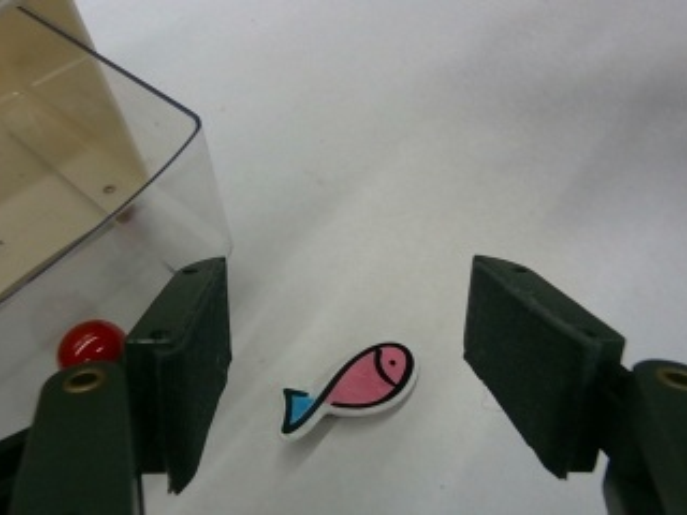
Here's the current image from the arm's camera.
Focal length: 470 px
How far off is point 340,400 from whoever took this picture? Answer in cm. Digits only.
15.4
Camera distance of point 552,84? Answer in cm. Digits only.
26.7
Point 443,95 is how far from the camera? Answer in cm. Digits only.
26.0
